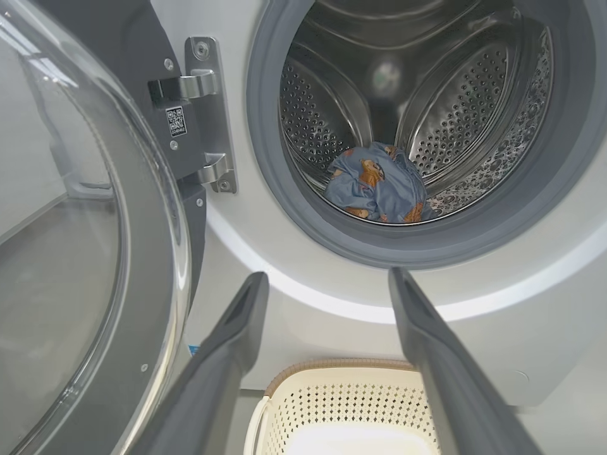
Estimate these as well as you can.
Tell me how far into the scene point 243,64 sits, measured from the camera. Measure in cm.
About 26.4 cm.
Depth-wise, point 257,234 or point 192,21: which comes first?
Point 192,21.
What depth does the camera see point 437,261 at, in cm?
About 36.3 cm.
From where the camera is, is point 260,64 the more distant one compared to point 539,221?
Nope.
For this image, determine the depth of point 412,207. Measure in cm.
About 43.2 cm.
